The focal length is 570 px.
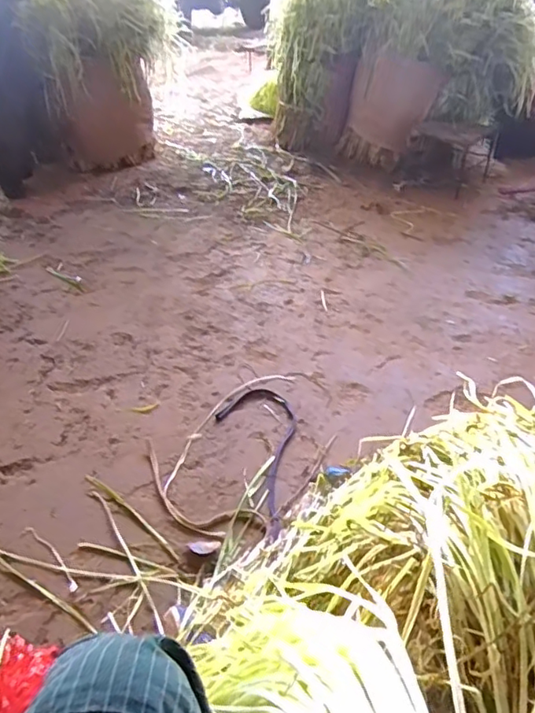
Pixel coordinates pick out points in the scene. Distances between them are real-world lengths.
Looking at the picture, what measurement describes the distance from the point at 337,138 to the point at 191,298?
4.265 ft

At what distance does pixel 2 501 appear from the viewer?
1026 millimetres

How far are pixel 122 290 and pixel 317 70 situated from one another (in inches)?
52.76

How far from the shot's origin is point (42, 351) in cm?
138.8

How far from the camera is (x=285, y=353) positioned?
138.0 cm

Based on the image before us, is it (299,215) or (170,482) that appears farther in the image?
(299,215)

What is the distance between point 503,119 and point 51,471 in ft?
6.75

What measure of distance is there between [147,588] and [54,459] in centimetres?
35.9

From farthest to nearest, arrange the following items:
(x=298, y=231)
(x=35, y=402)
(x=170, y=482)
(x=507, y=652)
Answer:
(x=298, y=231), (x=35, y=402), (x=170, y=482), (x=507, y=652)

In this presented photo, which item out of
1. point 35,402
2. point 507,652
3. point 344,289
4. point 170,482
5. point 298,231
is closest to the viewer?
point 507,652

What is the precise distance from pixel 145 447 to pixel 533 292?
1.11 meters

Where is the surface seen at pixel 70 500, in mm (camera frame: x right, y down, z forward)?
(-358, 261, 1028)

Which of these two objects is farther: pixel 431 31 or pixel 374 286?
pixel 431 31

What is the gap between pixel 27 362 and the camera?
134.8cm

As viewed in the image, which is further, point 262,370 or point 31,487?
point 262,370

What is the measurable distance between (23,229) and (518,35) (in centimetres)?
183.2

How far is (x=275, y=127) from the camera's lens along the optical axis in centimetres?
254.4

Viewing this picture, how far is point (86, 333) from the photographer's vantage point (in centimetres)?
143.0

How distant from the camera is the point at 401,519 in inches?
20.72

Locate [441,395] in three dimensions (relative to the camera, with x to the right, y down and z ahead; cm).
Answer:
(37.9, 8.5, 123.0)

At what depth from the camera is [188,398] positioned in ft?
4.06

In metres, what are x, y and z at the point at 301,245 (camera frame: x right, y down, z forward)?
(0.109, -0.354, 1.810)

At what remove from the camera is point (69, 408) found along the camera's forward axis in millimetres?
1216
